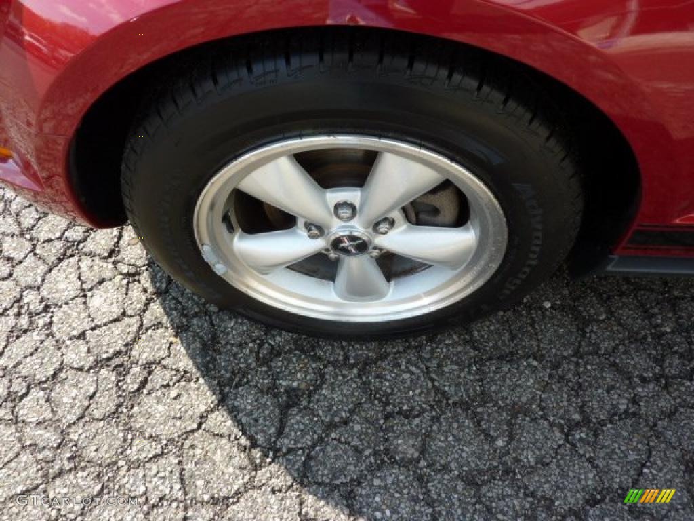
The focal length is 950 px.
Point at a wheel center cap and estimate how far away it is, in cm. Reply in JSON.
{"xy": [350, 243], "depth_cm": 149.2}
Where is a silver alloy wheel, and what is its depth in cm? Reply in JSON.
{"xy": [349, 237], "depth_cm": 148.0}
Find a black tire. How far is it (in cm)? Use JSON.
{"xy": [372, 105], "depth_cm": 124.7}
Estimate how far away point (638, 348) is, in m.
1.648
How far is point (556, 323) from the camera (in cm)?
167.8
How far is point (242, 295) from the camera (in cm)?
157.1
